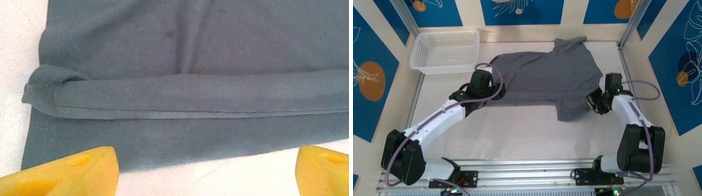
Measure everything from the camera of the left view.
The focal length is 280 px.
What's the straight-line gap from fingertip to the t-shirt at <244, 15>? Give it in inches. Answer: 9.0 inches
